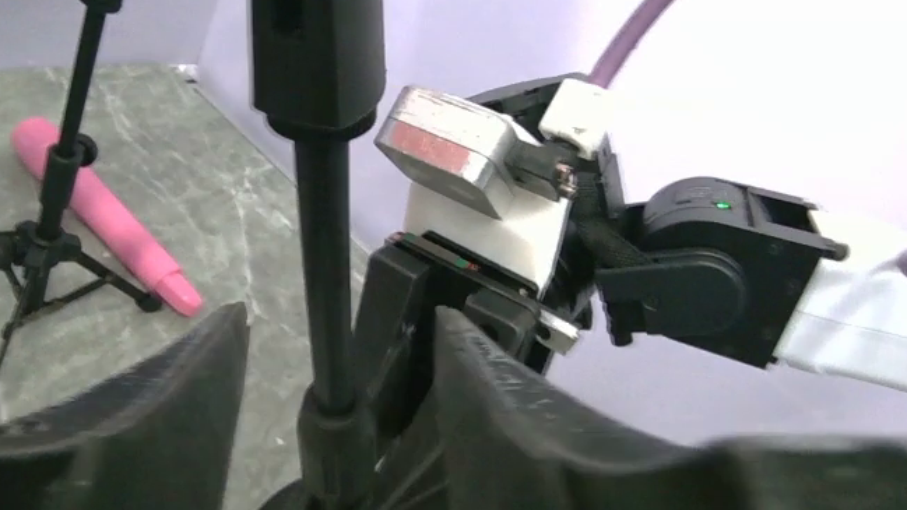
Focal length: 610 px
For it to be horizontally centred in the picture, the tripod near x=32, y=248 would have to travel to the right.
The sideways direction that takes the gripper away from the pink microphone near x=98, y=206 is right.
